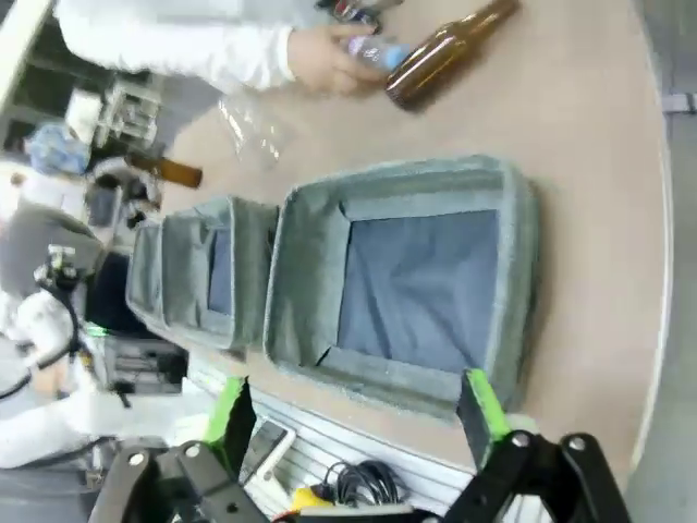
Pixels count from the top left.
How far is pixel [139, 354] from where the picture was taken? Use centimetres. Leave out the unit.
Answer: 246.1
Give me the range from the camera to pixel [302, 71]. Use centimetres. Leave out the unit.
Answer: 52.0
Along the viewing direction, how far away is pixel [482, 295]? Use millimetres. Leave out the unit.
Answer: 357
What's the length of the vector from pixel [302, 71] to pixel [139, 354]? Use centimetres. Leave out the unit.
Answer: 255.7
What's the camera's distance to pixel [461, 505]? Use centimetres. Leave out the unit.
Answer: 7.4
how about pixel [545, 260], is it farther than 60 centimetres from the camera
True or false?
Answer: false
